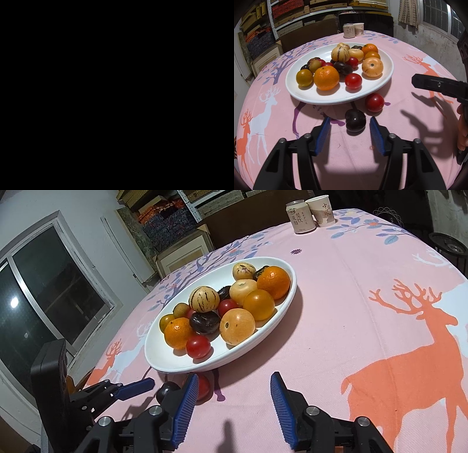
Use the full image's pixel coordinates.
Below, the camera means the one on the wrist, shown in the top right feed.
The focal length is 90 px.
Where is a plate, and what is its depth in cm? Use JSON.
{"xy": [307, 93], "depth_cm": 16.3}
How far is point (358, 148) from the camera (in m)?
0.107
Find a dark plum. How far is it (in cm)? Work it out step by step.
Pixel: (355, 120)
Opposite edges: (354, 108), (357, 131)
Apparent size = √((357 − 354)² + (131 − 108)²) = 23 px
Real size ≈ 3.1 cm
Distance from the camera = focal length × real size / apparent size = 90 × 3.1 / 23 = 12.1 cm
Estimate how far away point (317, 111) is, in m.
0.150
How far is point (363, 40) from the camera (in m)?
0.384
